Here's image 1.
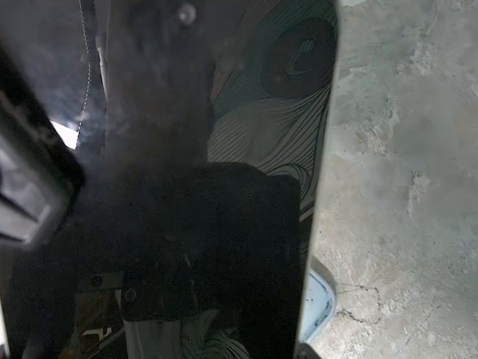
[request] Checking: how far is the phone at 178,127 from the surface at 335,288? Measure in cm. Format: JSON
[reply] {"value_cm": 18.9}
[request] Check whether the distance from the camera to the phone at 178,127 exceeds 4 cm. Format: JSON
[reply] {"value": true}
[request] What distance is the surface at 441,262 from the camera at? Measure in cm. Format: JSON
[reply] {"value_cm": 23.1}
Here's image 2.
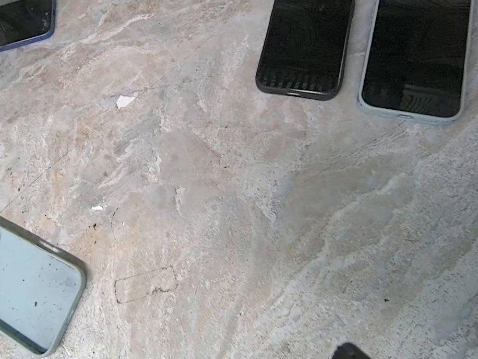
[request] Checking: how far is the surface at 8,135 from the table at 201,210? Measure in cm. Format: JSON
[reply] {"value_cm": 23.9}
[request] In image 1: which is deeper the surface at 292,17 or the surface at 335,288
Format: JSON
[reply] {"value": "surface at 335,288"}
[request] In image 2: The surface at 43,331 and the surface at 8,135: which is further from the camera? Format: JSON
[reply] {"value": "surface at 8,135"}
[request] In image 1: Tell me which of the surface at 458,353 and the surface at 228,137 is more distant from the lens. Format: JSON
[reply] {"value": "surface at 458,353"}
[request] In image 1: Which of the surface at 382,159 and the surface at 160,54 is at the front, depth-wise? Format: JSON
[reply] {"value": "surface at 160,54"}
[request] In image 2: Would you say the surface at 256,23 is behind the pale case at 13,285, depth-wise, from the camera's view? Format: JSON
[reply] {"value": true}
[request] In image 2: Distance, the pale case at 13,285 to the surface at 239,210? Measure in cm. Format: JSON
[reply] {"value_cm": 21.9}
